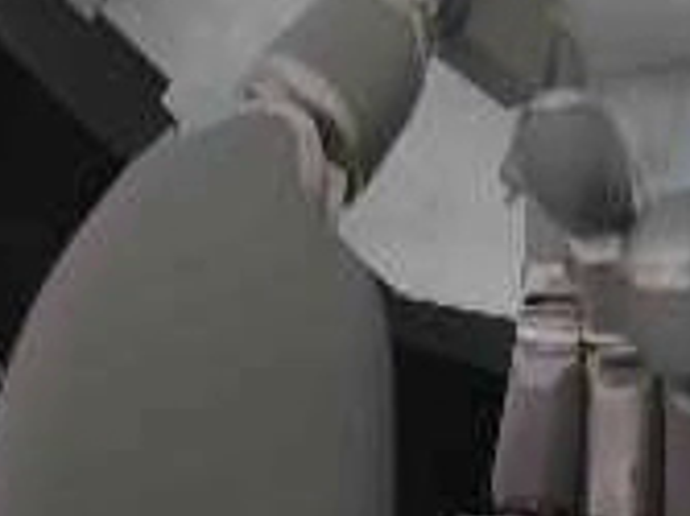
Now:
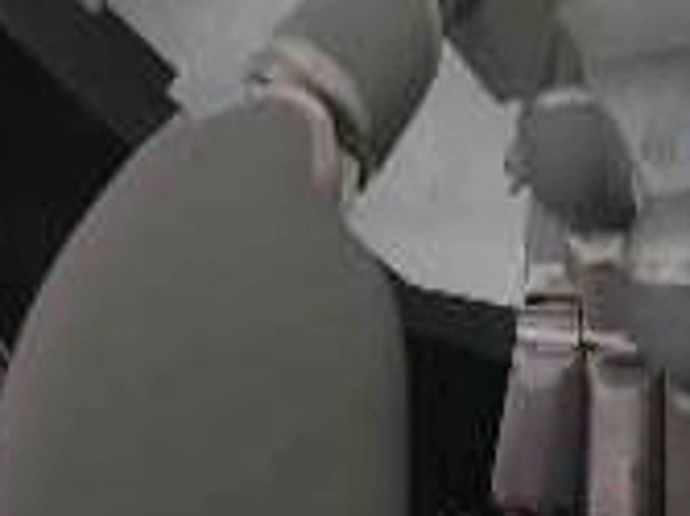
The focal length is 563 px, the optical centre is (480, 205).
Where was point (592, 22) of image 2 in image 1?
[588, 32]
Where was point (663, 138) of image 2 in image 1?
[659, 144]
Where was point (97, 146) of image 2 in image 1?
[90, 154]
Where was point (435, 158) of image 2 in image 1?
[431, 167]
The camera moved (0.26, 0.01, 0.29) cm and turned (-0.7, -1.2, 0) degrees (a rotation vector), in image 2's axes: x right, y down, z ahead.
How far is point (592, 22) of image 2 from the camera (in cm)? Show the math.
Same point in image 1: (588, 32)
Lens distortion: too large to triangulate
Estimated depth: about 12.7 cm
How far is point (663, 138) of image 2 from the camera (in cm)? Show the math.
Same point in image 1: (659, 144)
Lens distortion: too large to triangulate
Estimated depth: about 14.0 cm
